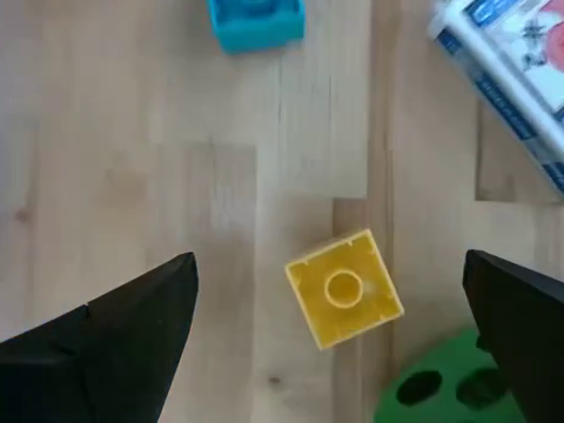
- camera-nearest of the point at [86, 116] and the yellow block at pixel [343, 289]: The yellow block at pixel [343, 289].
- farther of the green die at pixel [447, 382] and the point at [75, 255]: The point at [75, 255].
- nearer item, the point at [368, 385] vs the point at [512, 310]: The point at [512, 310].
- the point at [546, 338] camera distance: 0.07 metres.
- depth to the point at [150, 239]: 0.17 metres.
- camera depth of the point at [438, 71]: 0.16 metres.
